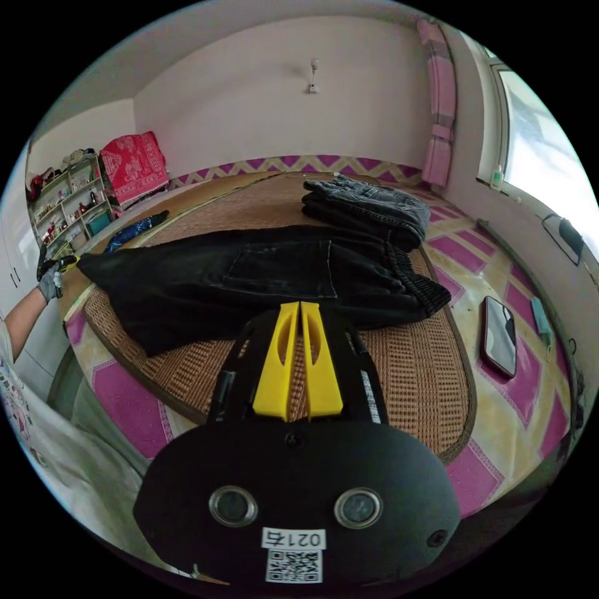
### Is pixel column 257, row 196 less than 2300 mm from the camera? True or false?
True.

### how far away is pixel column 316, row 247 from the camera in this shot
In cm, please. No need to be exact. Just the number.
47

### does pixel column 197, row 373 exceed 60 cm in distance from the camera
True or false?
False.

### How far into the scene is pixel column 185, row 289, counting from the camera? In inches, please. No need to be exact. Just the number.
15

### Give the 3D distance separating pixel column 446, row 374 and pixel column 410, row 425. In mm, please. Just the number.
129

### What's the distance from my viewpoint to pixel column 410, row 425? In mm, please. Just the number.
199

